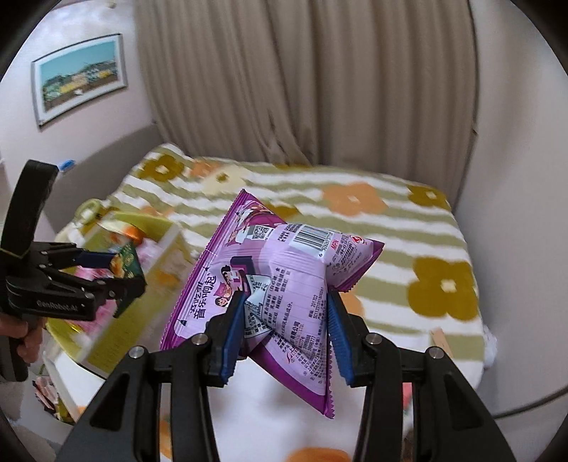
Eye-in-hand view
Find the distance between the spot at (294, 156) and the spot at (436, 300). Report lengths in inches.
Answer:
They're about 40.3 in apart.
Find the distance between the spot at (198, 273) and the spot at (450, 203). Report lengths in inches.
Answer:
They're about 50.7 in apart.
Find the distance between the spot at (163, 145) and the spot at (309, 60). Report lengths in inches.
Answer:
They're about 42.4 in apart.
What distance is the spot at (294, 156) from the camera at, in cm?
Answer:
About 118.4 cm.
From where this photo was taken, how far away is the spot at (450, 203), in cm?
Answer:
Somewhere near 93.7 cm.
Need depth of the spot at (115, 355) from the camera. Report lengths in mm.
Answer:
Depth: 216 mm.
